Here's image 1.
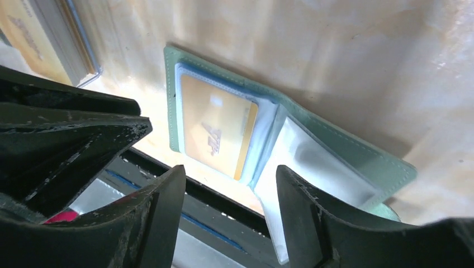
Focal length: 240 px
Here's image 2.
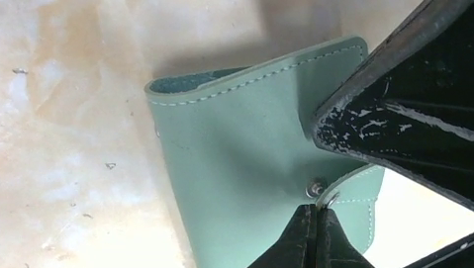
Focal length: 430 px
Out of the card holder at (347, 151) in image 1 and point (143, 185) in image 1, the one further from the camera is point (143, 185) in image 1.
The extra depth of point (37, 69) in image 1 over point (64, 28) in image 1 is 3.2 centimeters.
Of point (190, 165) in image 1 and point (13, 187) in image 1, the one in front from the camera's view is point (13, 187) in image 1.
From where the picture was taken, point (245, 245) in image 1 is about 30.7 centimeters away.
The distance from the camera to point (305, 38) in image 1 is 11.4 centimeters.
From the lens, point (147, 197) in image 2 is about 16.5 centimeters away.
